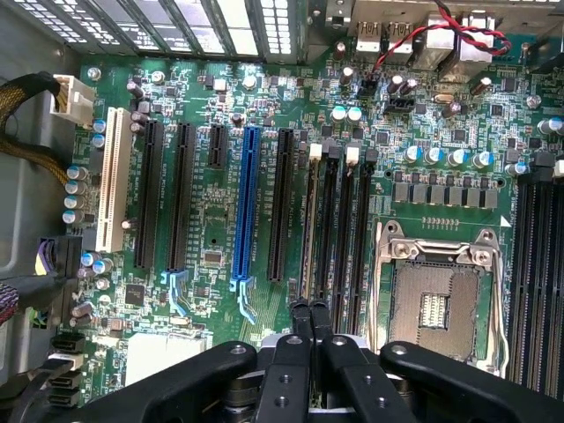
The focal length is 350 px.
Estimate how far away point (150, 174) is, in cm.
20.9
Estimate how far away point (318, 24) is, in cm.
19.6
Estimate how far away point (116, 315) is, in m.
0.215
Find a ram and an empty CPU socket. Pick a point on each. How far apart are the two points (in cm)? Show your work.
Ram: at (307, 230), depth ≈ 20.7 cm
Empty CPU socket: at (437, 304), depth ≈ 20.3 cm
Gap in the image plane ≈ 8.8 cm
Depth gap = 20.7 - 20.3 = 0.4 cm
Distance = √(gap in the image plane² + depth gap²) = √(8.8² + 0.4²) = 8.8 cm
